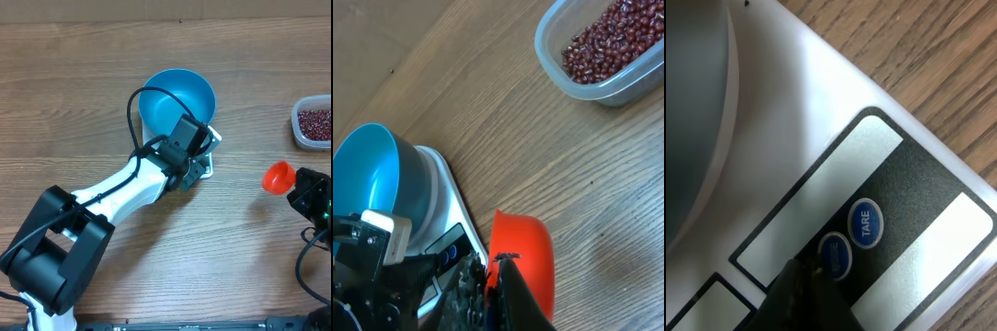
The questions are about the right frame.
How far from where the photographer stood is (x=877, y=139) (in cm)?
9.7

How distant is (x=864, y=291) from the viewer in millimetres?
99

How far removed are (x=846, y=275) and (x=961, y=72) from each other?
82 mm

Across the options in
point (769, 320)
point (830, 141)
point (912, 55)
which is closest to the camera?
point (769, 320)

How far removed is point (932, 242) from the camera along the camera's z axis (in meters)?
0.098

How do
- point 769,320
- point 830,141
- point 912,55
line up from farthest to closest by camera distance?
1. point 912,55
2. point 830,141
3. point 769,320

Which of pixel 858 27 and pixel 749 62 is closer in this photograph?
pixel 749 62

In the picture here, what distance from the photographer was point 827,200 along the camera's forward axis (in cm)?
9.8

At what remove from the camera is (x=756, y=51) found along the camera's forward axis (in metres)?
0.099

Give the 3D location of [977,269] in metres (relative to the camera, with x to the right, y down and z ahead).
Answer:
(0.045, 0.032, 0.099)

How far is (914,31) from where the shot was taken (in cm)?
11.8

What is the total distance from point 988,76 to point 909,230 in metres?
0.062

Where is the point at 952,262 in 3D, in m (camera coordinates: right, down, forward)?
(0.037, 0.030, 0.098)

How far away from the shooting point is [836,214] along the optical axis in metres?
0.098

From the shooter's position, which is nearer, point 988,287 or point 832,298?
point 832,298

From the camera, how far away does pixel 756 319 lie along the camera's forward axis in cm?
5.9

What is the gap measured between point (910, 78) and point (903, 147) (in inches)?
1.36

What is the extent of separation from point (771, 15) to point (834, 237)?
0.244ft

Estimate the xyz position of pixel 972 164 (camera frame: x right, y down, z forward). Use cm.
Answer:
(4.9, 0.0, 11.4)

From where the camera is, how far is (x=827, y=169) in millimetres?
97

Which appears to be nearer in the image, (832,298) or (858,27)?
(832,298)

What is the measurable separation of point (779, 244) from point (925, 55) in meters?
0.085
